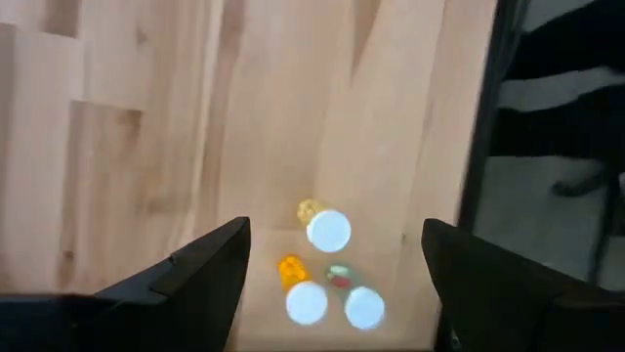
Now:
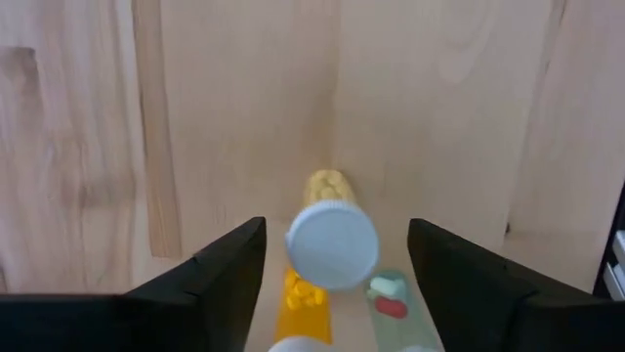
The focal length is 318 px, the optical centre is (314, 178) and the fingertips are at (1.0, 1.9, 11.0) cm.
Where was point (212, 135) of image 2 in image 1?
[246, 174]
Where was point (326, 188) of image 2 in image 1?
[309, 209]
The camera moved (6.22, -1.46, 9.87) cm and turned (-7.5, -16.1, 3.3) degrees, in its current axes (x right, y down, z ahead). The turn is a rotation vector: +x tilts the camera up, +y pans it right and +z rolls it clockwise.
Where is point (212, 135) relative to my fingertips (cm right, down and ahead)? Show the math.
Match in image 1: (246, 174)
Lens distortion: small
With the camera's turn undone = (246, 174) rotated by (7.5, 16.1, -3.3) degrees = (335, 134)
Parallax in x = 335 − 212 = 123 px
Pixels from centre = 335 − 314 = 21 px
Depth = (focal length × move right − pixels from centre × move ahead) ÷ parallax = (318 × 6.22 − 21 × 9.87) ÷ 123 = (1977.96 − 207.27) ÷ 123 = 1770.69 ÷ 123 = 14.4 cm
Right of the camera = (x − centre x) × depth ÷ focal length = (212 − 314) × 14.4 ÷ 318 = -4.6 cm
Down from the camera = (y − centre y) × depth ÷ focal length = (135 − 178) × 14.4 ÷ 318 = -1.9 cm
Offset = (right, down, depth) − fingertips = (-4.6, -1.9, 14.4) − (1.0, 1.9, 11.0) = (-5.6, -3.8, 3.4) cm
If I closed now, would that point be between the fingertips? no
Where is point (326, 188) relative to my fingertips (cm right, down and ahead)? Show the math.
Match in image 1: (309, 209)
Lens distortion: small
With the camera's turn undone = (309, 209) rotated by (7.5, 16.1, -3.3) degrees = (401, 165)
Parallax in x = 401 − 326 = 75 px
Pixels from centre = 401 − 314 = 87 px
Depth = (focal length × move right − pixels from centre × move ahead) ÷ parallax = (318 × 6.22 − 87 × 9.87) ÷ 75 = (1977.96 − 858.69) ÷ 75 = 1119.27 ÷ 75 = 14.9 cm
Right of the camera = (x − centre x) × depth ÷ focal length = (326 − 314) × 14.9 ÷ 318 = 0.6 cm
Down from the camera = (y − centre y) × depth ÷ focal length = (188 − 178) × 14.9 ÷ 318 = 0.5 cm
Offset = (right, down, depth) − fingertips = (0.6, 0.5, 14.9) − (1.0, 1.9, 11.0) = (-0.4, -1.4, 3.9) cm
If I closed now, would that point be between the fingertips? no
